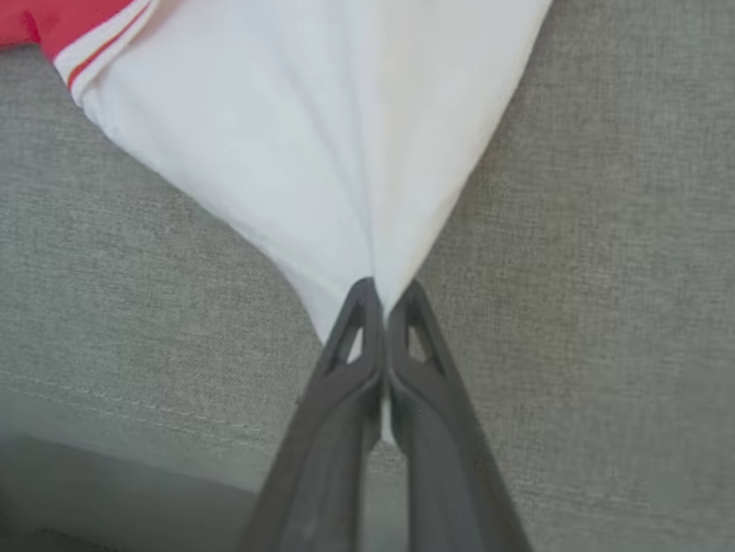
Please compute the straight-line distance between the surface at (x=168, y=421) and the surface at (x=658, y=379).
=> approximately 5.8 inches
How far is the surface at (x=174, y=365) from where the picture was taken?
=> approximately 6.8 inches
From the camera's viewpoint, is the surface at (x=146, y=253) closer in than the surface at (x=658, y=379)? Return a boolean.
=> false
Which of the surface at (x=664, y=329) and the surface at (x=60, y=26) is at the front, depth-wise?
=> the surface at (x=664, y=329)
